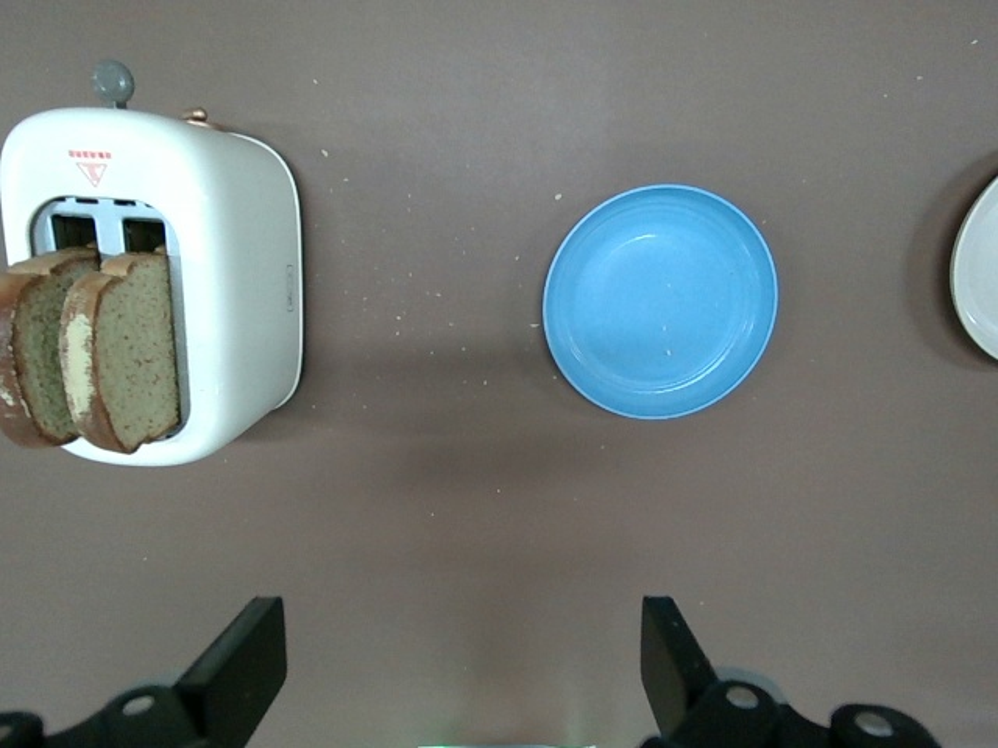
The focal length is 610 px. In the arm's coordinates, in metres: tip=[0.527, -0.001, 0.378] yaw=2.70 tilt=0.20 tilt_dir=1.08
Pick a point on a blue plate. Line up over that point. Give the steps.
Blue plate: pixel (660, 292)
Going straight down, the gripper lands at: (495, 328)
Gap right in the image ≈ 0.143 m
Gap up in the image ≈ 0.030 m
Image right, in the arm's axes = (cos(yaw), sin(yaw)) = (cos(2.70), sin(2.70)) = (-0.904, 0.427)
Image up, in the arm's axes = (-sin(yaw), cos(yaw)) = (-0.427, -0.904)
Move = gap right · image right + gap up · image up = 0.143 · (-0.904, 0.427) + 0.030 · (-0.427, -0.904) = (-0.142, 0.034) m
Goal = tip + move = (0.527, -0.001) + (-0.142, 0.034) = (0.385, 0.033) m
Distance to move = √((-0.142)² + 0.034²) = 0.146 m
Lined up before moving (within 0.02 m)? 0.146 ≥ 0.02, so no
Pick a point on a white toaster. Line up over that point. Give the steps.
White toaster: pixel (122, 179)
Going straight down, the gripper lands at: (495, 328)
Gap right in the image ≈ -0.210 m
Gap up in the image ≈ 0.123 m
Image right, in the arm's axes = (cos(yaw), sin(yaw)) = (cos(2.70), sin(2.70)) = (-0.904, 0.427)
Image up, in the arm's axes = (-sin(yaw), cos(yaw)) = (-0.427, -0.904)
Move = gap right · image right + gap up · image up = -0.210 · (-0.904, 0.427) + 0.123 · (-0.427, -0.904) = (0.137, -0.201) m
Goal = tip + move = (0.527, -0.001) + (0.137, -0.201) = (0.664, -0.202) m
Distance to move = √(0.137² + (-0.201)²) = 0.243 m
Lined up before moving (within 0.02 m)? 0.243 ≥ 0.02, so no
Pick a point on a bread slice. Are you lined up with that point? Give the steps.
Bread slice: pixel (36, 419)
Going straight down, the gripper lands at: (495, 328)
Gap right in the image ≈ -0.238 m
Gap up in the image ≈ 0.001 m
Image right, in the arm's axes = (cos(yaw), sin(yaw)) = (cos(2.70), sin(2.70)) = (-0.904, 0.427)
Image up, in the arm's axes = (-sin(yaw), cos(yaw)) = (-0.427, -0.904)
Move = gap right · image right + gap up · image up = -0.238 · (-0.904, 0.427) + 0.001 · (-0.427, -0.904) = (0.215, -0.103) m
Goal = tip + move = (0.527, -0.001) + (0.215, -0.103) = (0.742, -0.104) m
Distance to move = √(0.215² + (-0.103)²) = 0.238 m
Lined up (within 0.02 m)? 0.238 ≥ 0.02, so no
